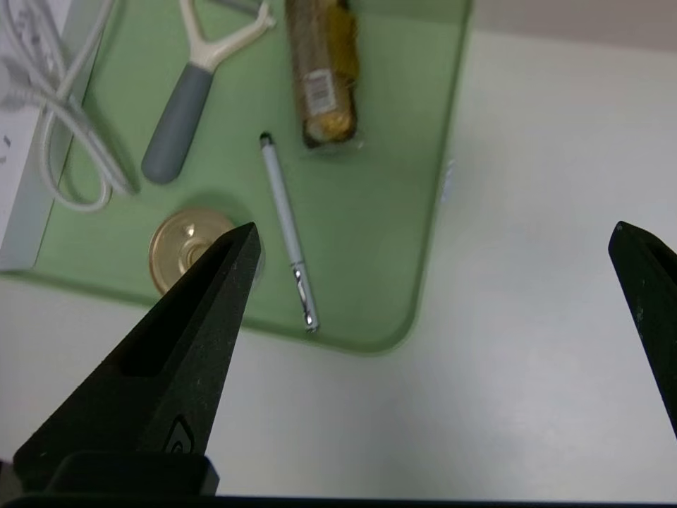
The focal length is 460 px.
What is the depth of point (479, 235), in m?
0.303
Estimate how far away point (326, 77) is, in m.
0.278
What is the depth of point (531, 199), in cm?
29.9
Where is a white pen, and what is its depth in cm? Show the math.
Pixel: (275, 175)
Opposite edges: (264, 132), (314, 331)
Apparent size = √((314 - 264)² + (331 - 132)²) = 205 px
True size ≈ 14.0 cm
Distance from the camera = focal length · true size / apparent size = 460 · 14.0 / 205 = 31.4 cm
